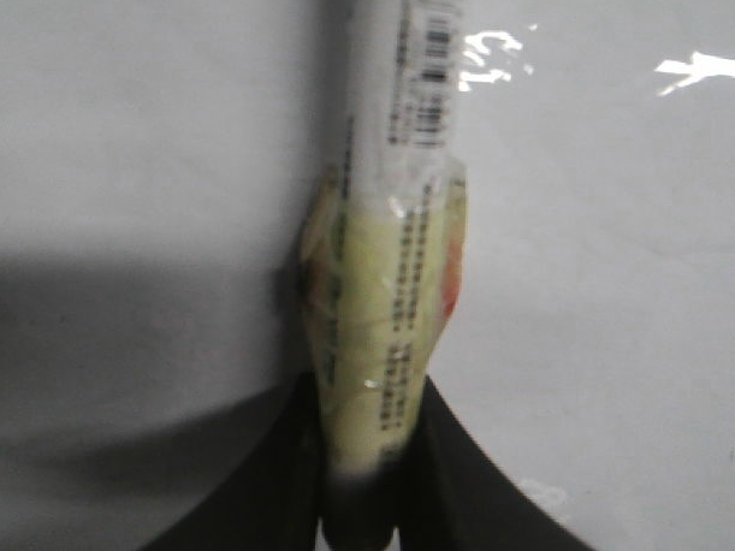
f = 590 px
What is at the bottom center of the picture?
Dark gripper fingers
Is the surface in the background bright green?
No, the background surface is grayish white.
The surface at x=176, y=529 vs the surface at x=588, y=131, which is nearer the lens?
the surface at x=176, y=529
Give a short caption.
Blurry close-up of a printed white and yellow item at a gripper
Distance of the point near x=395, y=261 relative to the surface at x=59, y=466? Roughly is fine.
approx. 82 millimeters
